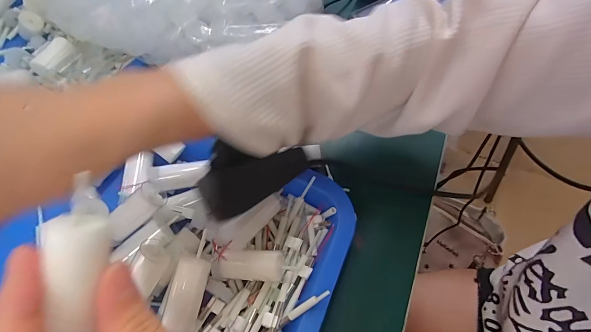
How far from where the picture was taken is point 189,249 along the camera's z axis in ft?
0.732

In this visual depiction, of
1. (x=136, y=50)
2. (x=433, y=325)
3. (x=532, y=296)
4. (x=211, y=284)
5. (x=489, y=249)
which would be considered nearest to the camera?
(x=211, y=284)

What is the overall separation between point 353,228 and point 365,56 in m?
0.124

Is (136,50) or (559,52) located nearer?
(559,52)

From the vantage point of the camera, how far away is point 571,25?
0.158 meters

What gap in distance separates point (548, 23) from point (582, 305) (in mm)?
206

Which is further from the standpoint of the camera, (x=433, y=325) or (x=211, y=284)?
(x=433, y=325)

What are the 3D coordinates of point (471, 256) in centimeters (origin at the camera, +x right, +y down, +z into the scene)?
(43.7, 22.7, 76.9)

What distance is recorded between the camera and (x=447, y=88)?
0.624ft

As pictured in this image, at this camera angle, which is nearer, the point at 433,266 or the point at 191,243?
the point at 191,243

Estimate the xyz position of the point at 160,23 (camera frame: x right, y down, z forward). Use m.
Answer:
(-0.120, -0.127, 0.276)

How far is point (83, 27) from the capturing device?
0.302 m

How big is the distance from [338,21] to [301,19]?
0.105ft

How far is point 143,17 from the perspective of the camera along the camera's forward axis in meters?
0.276

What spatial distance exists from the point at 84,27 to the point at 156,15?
86mm

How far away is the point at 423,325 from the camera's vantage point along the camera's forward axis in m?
0.400

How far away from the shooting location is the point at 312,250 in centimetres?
23.3

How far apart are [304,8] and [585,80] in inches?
9.28

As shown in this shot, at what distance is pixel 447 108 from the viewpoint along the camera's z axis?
198 millimetres

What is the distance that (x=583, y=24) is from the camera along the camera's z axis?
155 mm

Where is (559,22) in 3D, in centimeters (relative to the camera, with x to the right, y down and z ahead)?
(13.7, -7.5, 16.1)

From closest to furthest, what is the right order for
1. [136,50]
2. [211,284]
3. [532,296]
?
[211,284] → [532,296] → [136,50]

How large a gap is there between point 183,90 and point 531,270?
0.281m
